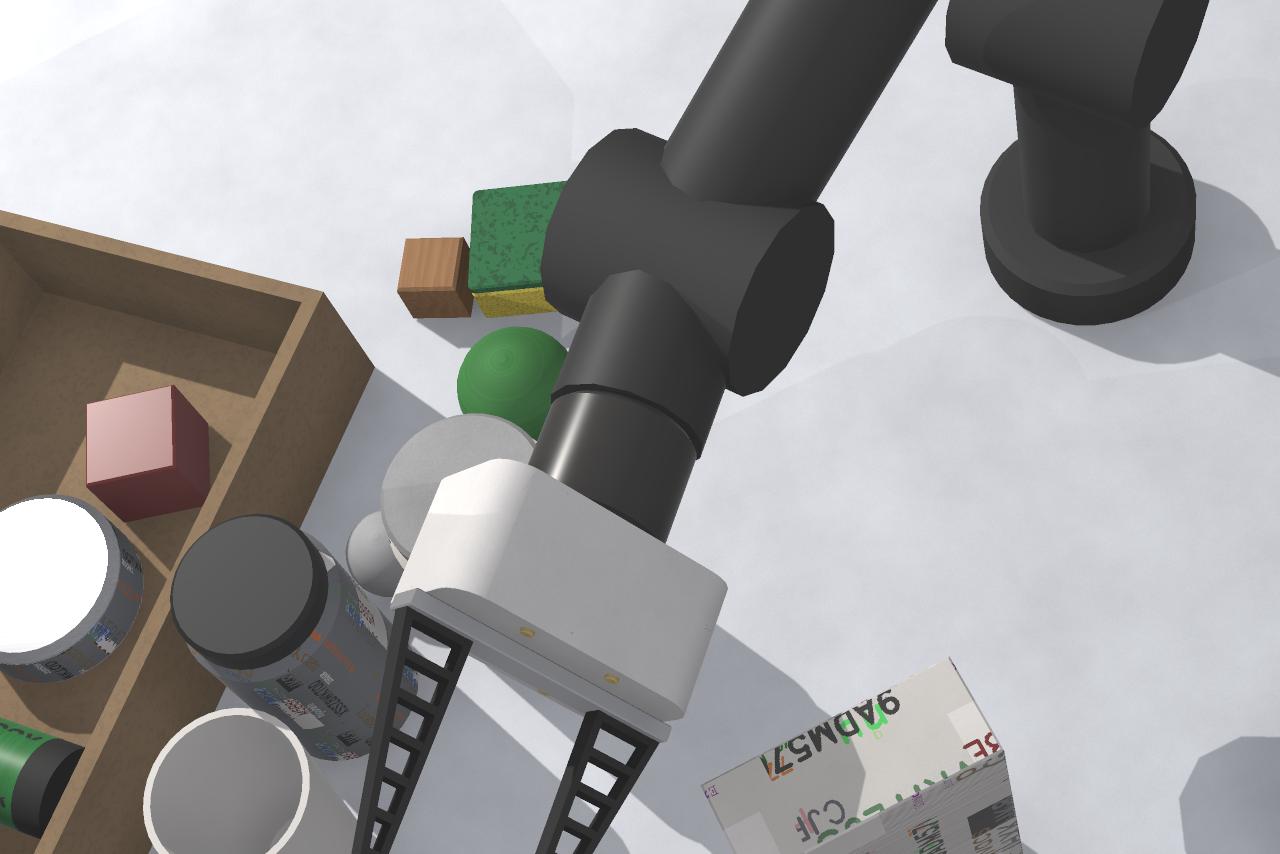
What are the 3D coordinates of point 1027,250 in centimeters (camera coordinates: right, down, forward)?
(17.4, -7.9, 94.8)

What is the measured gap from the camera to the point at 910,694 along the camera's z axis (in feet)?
2.300

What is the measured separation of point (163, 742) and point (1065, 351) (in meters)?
0.441

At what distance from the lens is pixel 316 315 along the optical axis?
0.968 meters

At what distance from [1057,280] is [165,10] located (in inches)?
20.80

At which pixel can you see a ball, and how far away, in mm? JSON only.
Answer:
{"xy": [511, 376], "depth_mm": 951}

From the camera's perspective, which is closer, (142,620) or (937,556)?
(937,556)

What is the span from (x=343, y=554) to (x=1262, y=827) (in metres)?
0.427

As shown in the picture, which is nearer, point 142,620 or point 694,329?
point 694,329

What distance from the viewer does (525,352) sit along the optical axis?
3.135 ft

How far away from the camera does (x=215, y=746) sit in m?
0.867

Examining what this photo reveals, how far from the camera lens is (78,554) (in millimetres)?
978

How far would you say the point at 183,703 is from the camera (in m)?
0.942

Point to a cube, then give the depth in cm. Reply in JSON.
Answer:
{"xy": [147, 453], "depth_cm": 98.3}

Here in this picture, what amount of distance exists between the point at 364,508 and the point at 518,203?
0.165 m

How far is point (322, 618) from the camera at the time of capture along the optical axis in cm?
84.9

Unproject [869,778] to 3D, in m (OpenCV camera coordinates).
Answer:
(0.075, 0.115, 0.691)

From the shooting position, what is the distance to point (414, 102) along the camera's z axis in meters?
1.101

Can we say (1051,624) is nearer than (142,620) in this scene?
Yes
